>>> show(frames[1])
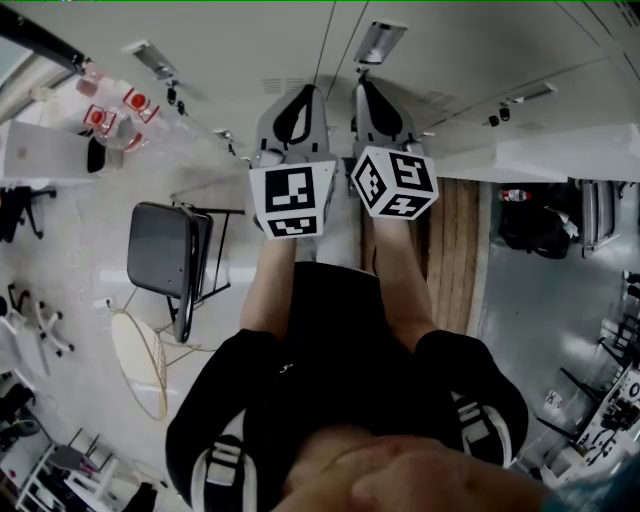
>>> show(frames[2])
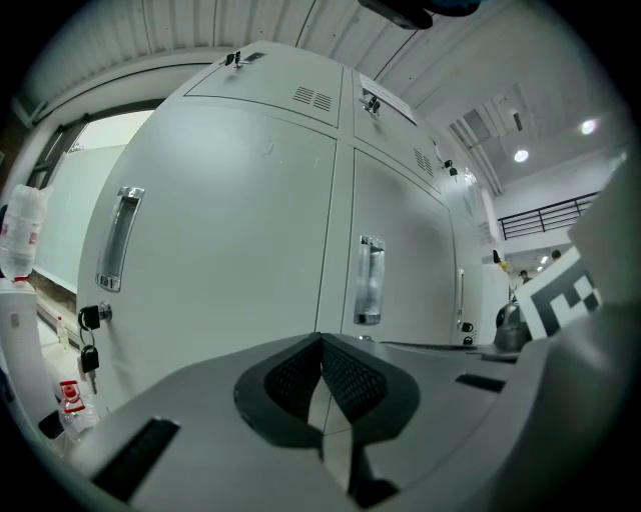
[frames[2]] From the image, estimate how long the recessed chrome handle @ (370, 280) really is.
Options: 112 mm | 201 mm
112 mm
